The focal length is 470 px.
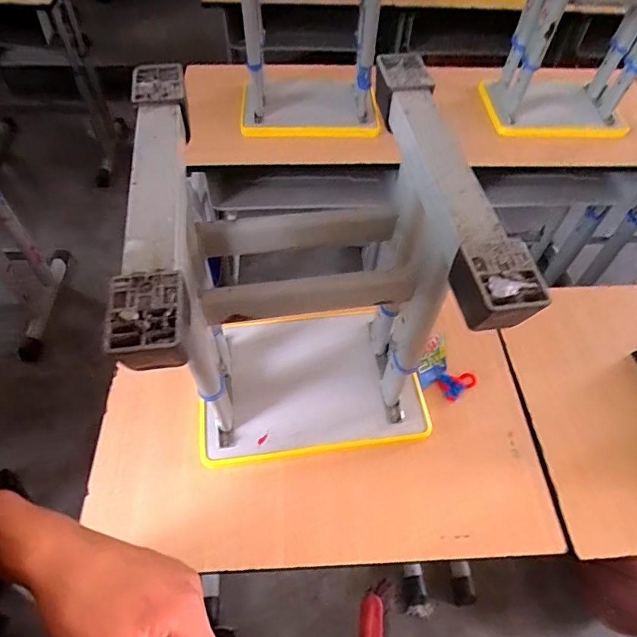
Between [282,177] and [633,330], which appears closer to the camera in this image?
[633,330]

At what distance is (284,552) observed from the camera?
611 millimetres

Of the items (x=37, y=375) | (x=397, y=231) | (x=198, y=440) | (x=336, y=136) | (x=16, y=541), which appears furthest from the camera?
(x=37, y=375)

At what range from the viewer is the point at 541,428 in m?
0.74

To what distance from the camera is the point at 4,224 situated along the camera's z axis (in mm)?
1516

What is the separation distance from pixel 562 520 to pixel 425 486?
0.19 m

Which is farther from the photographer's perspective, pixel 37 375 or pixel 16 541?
pixel 37 375

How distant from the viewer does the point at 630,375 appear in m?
0.79

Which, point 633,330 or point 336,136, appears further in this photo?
point 336,136

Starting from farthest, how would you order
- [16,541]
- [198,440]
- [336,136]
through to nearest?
1. [336,136]
2. [198,440]
3. [16,541]

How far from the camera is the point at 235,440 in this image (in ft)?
2.23

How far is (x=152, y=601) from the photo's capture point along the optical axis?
0.27 metres

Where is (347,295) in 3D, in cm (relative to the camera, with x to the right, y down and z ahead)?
(3.0, -2.5, 49.1)

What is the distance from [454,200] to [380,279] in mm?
110

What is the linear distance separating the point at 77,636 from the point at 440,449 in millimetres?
544

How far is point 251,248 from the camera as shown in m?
0.54

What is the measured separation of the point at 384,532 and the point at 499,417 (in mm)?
248

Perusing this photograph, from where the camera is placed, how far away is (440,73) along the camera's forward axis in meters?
1.25

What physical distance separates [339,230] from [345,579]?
0.99 metres

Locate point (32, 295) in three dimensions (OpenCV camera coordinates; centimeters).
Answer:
(-99.7, -8.2, 163.6)

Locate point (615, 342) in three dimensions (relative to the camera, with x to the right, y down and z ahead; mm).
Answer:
(514, 42, 813)

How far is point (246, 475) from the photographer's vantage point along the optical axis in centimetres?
67.2

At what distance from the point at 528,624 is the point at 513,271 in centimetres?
119.0
